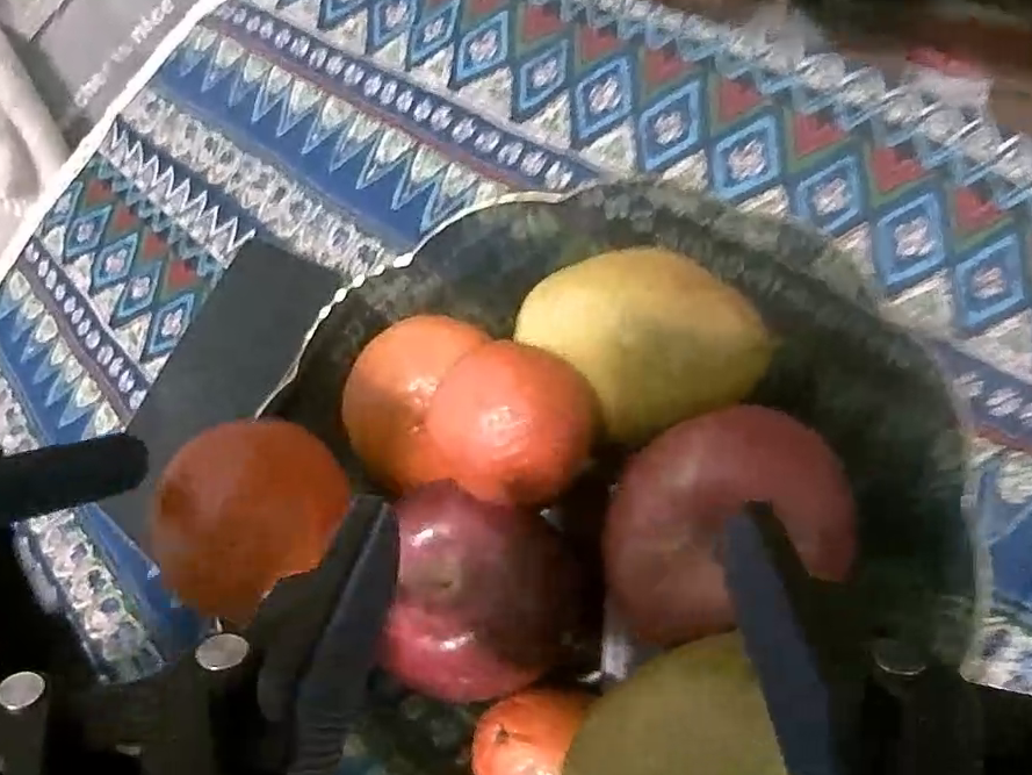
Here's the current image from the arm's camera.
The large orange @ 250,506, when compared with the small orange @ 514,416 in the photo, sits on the left.
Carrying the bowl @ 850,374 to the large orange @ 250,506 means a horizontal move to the left in the frame.
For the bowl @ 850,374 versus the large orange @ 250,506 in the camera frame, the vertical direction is up.
